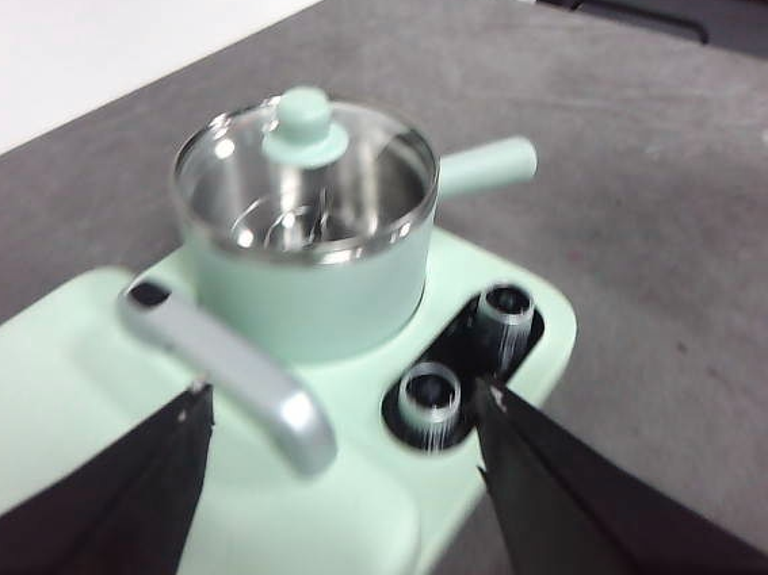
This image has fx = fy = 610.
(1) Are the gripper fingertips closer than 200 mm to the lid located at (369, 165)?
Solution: No.
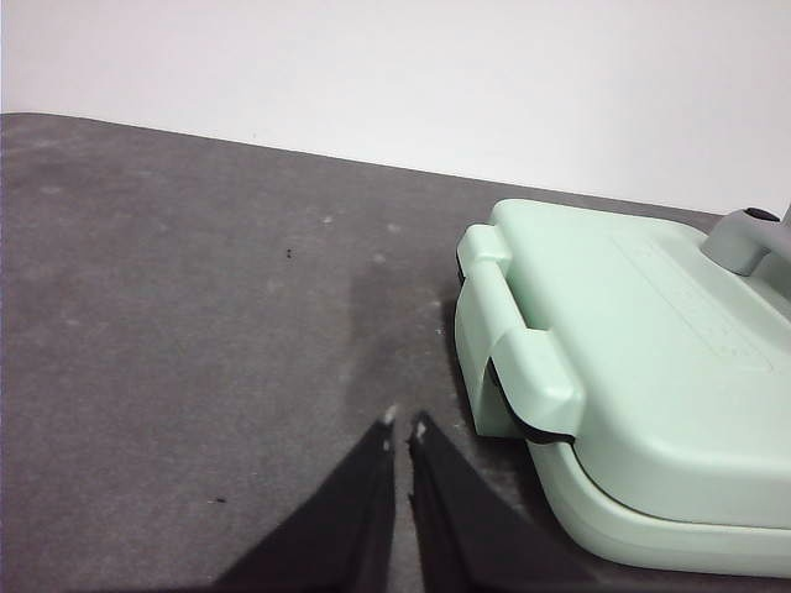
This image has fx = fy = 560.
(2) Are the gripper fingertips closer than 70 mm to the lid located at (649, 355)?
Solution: No.
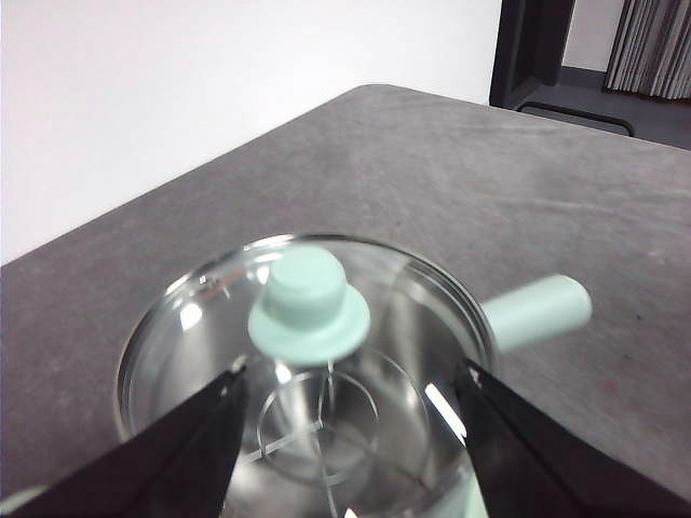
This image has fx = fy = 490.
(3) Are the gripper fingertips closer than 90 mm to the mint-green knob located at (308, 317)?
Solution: Yes.
